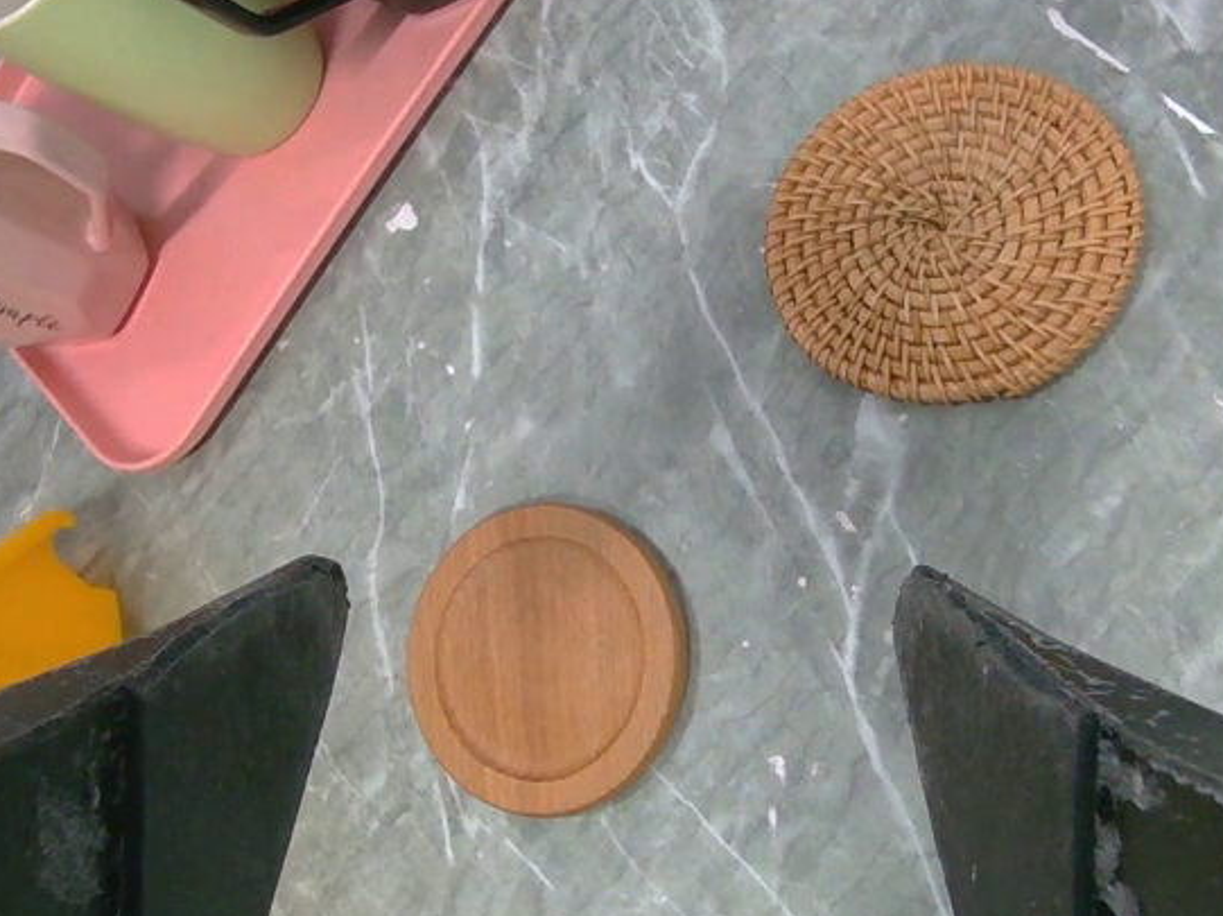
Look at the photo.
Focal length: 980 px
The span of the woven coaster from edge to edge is 10.0 cm.
